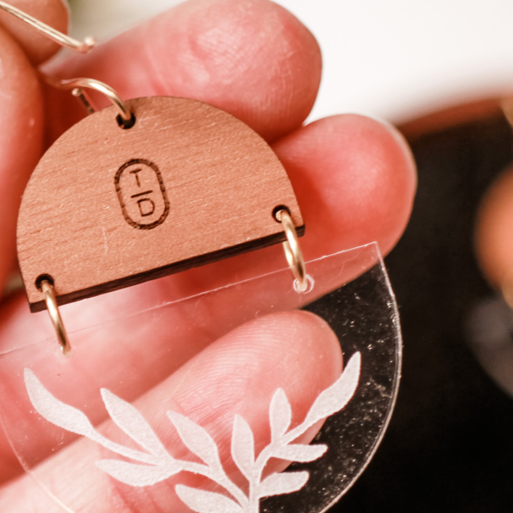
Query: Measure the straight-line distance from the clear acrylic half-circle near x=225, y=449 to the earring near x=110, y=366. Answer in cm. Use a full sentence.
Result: A string stretched from the clear acrylic half-circle near x=225, y=449 to the earring near x=110, y=366 would measure 1.5 cm.
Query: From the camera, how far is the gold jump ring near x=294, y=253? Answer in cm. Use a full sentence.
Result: The gold jump ring near x=294, y=253 sits 14.5 cm from the camera.
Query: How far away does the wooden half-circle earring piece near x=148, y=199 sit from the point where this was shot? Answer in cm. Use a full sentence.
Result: From where the picture was taken, the wooden half-circle earring piece near x=148, y=199 is about 14.6 cm away.
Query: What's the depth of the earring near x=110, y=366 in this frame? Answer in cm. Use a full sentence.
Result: In this image, the depth of the earring near x=110, y=366 is roughly 14.6 cm.
